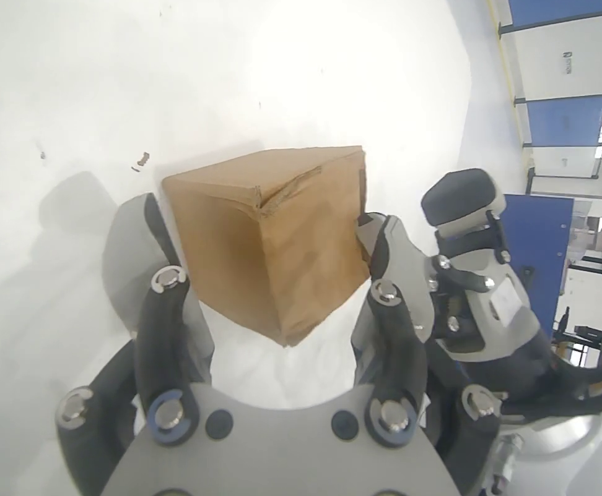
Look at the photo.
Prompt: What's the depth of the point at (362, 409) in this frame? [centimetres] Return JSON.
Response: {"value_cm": 6.7}

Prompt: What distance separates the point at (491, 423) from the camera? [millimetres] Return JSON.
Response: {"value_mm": 76}

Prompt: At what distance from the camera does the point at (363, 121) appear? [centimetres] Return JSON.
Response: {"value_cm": 29.6}

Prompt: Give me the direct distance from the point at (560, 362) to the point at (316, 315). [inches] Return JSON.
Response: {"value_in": 6.4}

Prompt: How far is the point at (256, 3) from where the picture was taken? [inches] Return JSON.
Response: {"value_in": 7.0}

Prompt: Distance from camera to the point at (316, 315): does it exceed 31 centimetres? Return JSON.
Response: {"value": false}

